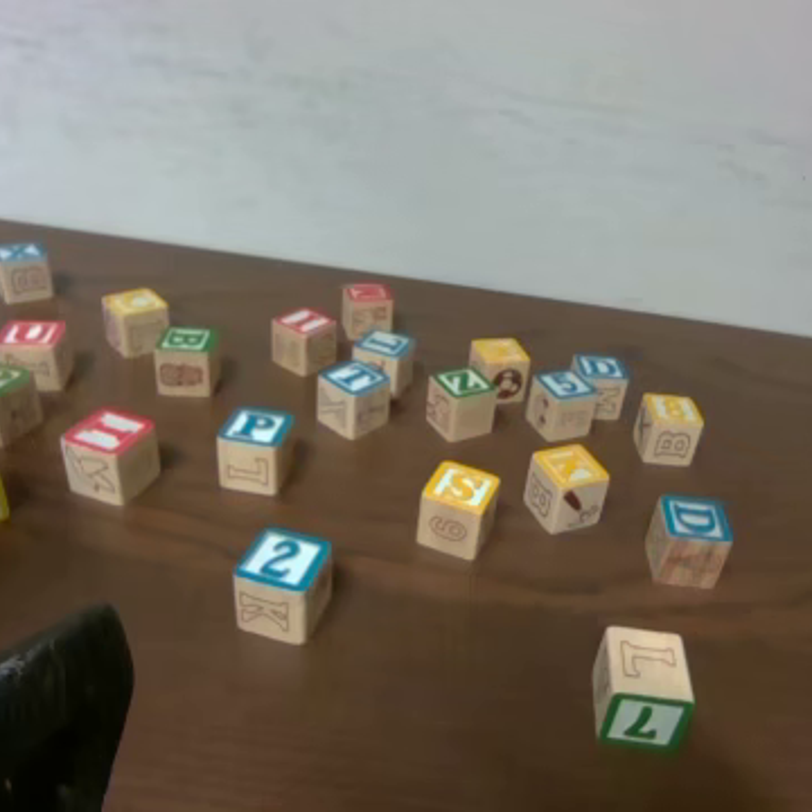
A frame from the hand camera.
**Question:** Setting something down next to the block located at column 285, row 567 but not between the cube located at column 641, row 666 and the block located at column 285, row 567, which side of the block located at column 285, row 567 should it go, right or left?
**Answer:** Left.

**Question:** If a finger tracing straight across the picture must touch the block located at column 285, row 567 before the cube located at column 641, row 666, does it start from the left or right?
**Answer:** Left.

